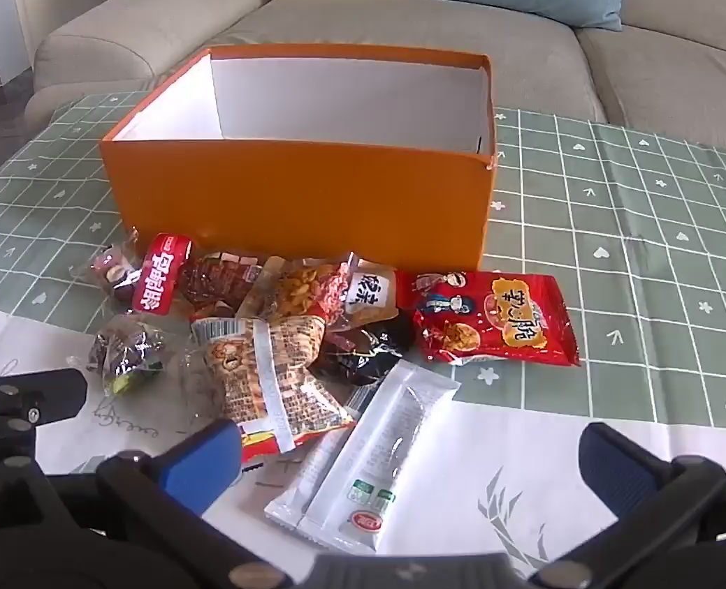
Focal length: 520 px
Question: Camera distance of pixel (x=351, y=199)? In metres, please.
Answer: Somewhere near 0.351 m.

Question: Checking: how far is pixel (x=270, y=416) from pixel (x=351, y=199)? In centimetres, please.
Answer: Roughly 15.8 cm.

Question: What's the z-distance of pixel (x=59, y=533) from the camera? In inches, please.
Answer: The camera is 2.4 in from pixel (x=59, y=533).

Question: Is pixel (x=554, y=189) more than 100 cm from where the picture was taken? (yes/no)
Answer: no

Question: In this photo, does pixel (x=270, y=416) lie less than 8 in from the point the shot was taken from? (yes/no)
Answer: no

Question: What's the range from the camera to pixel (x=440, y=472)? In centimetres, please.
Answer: Estimated at 28.9 cm.

